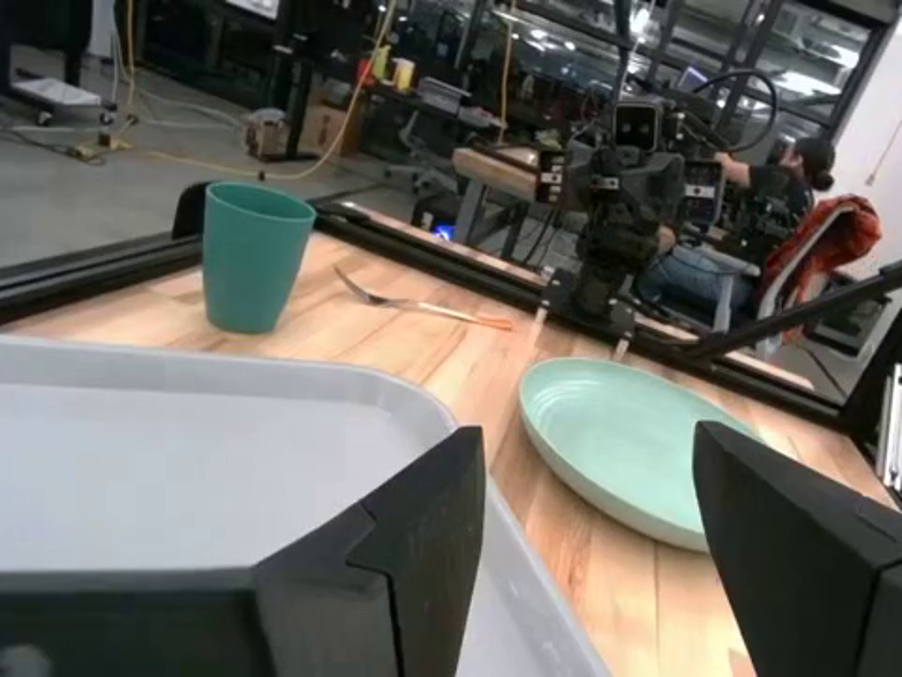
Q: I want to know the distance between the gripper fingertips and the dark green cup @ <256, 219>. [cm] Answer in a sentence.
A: From the fingertips, the distance to the dark green cup @ <256, 219> comes to 40.3 centimeters.
